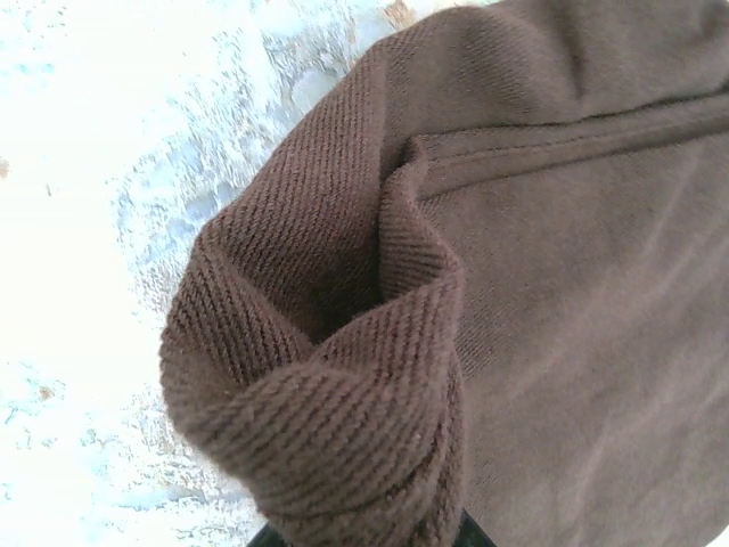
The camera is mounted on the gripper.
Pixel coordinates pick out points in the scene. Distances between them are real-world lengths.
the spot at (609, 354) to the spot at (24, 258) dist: 20.4 cm
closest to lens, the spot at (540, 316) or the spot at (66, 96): the spot at (66, 96)
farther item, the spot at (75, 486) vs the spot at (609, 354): the spot at (609, 354)
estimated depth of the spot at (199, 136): 11.3 cm
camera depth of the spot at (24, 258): 10.8 cm
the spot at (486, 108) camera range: 12.7 cm
